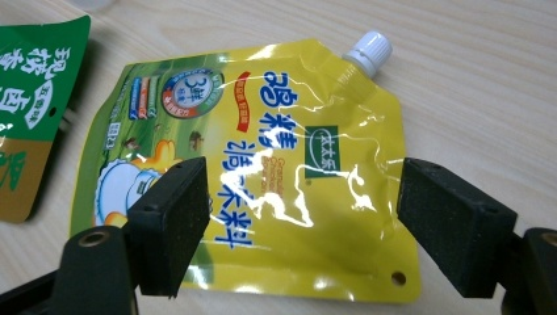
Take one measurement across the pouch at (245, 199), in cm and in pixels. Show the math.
Physical size ≈ 14.5 cm
Edge pixels: (245, 49), (245, 292)
Size in the image = 292 - 49 = 243 px
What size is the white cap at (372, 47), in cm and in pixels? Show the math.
Physical size ≈ 2.3 cm
Edge pixels: (358, 65), (383, 34)
Size in the image = √((383 - 358)² + (65 - 34)²) = 40 px
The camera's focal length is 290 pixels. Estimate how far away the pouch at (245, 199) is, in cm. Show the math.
Depth = focal length × physical size / size in the image = 290 × 14.5 / 243 = 17.3 cm
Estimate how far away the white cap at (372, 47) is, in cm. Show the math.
Depth = focal length × physical size / size in the image = 290 × 2.3 / 40 = 16.7 cm
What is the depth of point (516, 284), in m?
0.06
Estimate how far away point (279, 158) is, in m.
0.16
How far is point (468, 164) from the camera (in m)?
0.15
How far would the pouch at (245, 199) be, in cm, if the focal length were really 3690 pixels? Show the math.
Depth = focal length × physical size / size in the image = 3690 × 14.5 / 243 = 220.2 cm
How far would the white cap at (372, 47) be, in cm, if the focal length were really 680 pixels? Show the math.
Depth = focal length × physical size / size in the image = 680 × 2.3 / 40 = 39.1 cm
